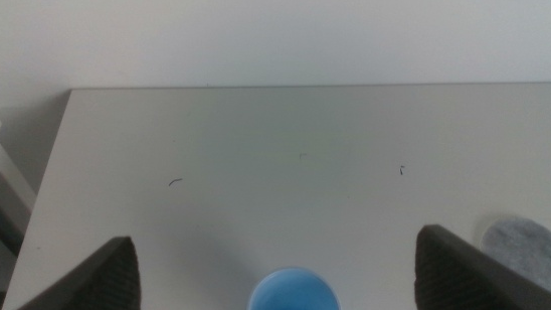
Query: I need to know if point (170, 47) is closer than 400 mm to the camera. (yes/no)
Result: no
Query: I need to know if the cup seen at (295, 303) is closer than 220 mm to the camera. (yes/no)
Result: no
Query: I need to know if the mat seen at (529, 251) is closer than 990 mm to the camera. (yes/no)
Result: yes
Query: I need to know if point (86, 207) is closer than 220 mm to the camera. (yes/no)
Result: no
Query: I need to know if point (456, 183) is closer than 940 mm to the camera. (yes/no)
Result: yes
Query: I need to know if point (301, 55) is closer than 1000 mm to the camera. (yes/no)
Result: yes
